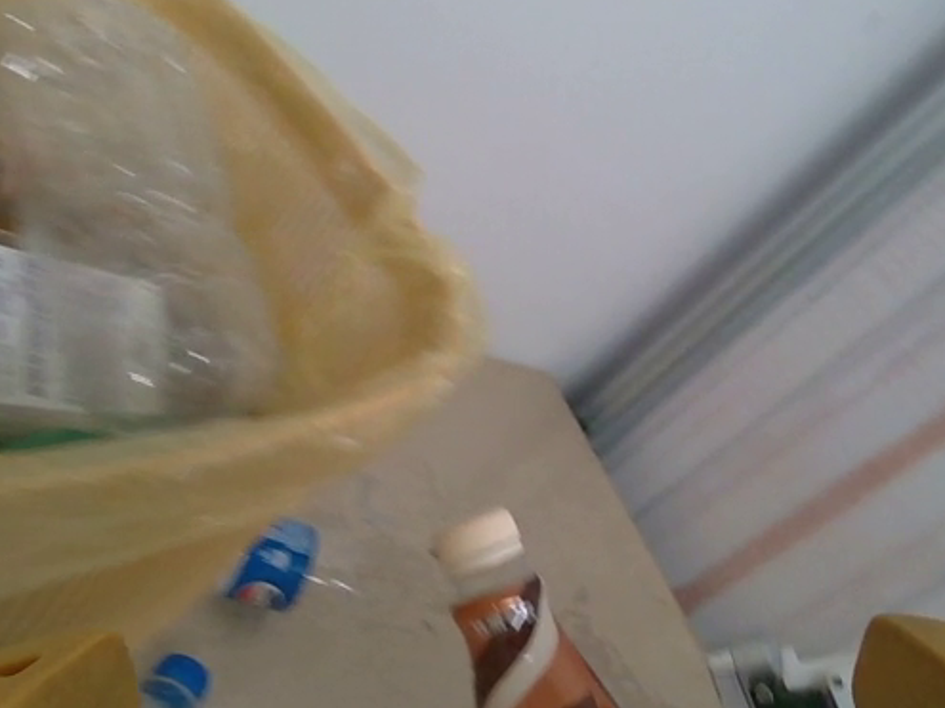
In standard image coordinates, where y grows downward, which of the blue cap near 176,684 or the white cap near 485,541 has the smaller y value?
the white cap
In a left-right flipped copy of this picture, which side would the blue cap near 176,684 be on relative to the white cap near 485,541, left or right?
right
